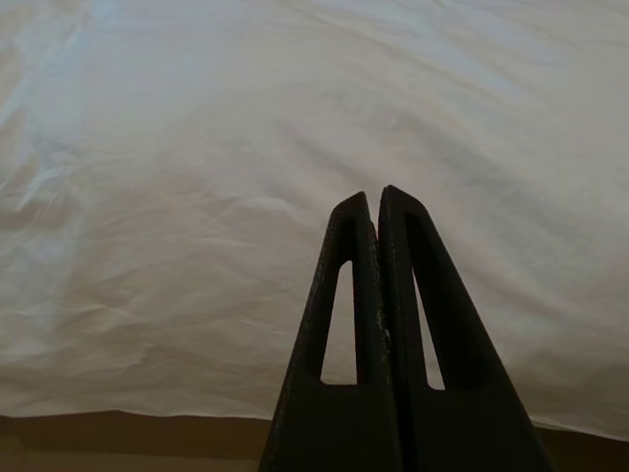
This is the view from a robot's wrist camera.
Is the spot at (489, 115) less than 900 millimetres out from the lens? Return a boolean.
True
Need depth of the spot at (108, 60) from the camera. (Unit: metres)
The distance from the camera to the spot at (108, 60) is 0.423 metres.
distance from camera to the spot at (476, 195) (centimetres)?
Seen from the camera, the spot at (476, 195) lies at a depth of 36.8 centimetres.
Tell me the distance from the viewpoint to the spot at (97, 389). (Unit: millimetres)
The range from the camera to the spot at (97, 389) is 456 millimetres.
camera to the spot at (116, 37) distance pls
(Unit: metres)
The distance between the lens and the spot at (116, 37) is 0.443 metres.
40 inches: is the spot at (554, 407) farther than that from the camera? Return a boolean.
False
